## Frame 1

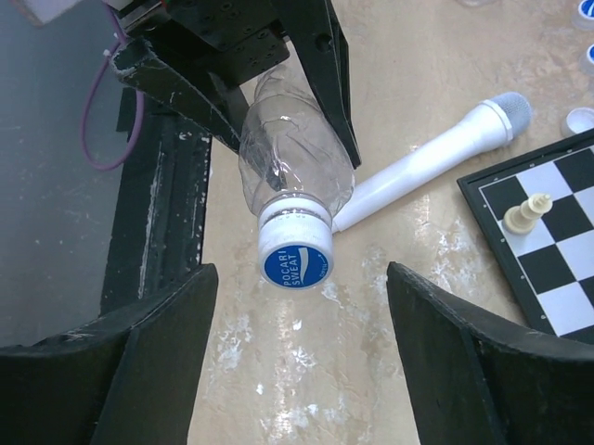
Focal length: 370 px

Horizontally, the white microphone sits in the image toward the right.
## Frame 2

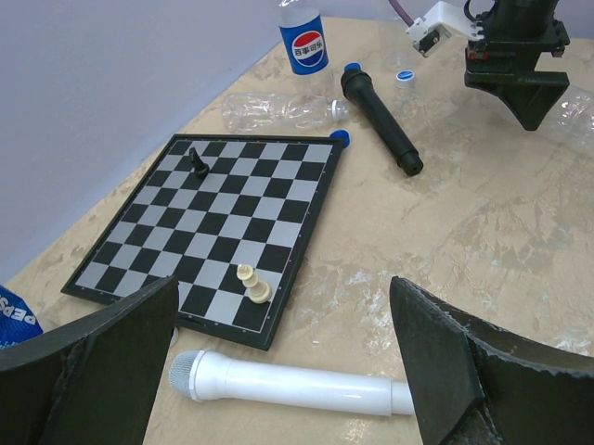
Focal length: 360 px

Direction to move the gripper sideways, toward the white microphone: left.
